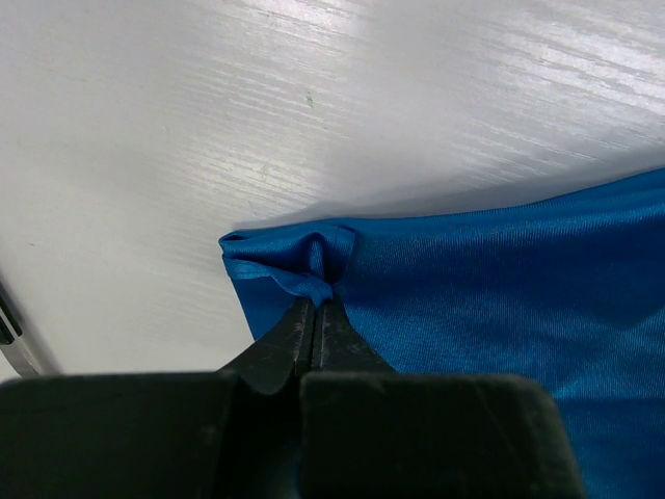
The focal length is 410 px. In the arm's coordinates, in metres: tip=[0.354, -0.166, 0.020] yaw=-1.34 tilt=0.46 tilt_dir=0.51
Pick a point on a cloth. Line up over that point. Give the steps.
Cloth: pixel (543, 291)
Going straight down, the gripper lands at: (322, 290)
Error right in the image ≈ 0.077 m
Error up in the image ≈ 0.009 m
Image right, in the arm's axes = (cos(yaw), sin(yaw)) = (cos(-1.34), sin(-1.34)) = (0.229, -0.973)
Image up, in the arm's axes = (-sin(yaw), cos(yaw)) = (0.973, 0.229)
Move = error right × image right + error up × image up = 0.077 × (0.229, -0.973) + 0.009 × (0.973, 0.229) = (0.026, -0.073) m
New position = tip + move = (0.354, -0.166) + (0.026, -0.073) = (0.380, -0.239) m
Length of the move = √(0.026² + (-0.073)²) = 0.077 m
Lined up before moving (within 0.02 m)? 0.077 ≥ 0.02, so no
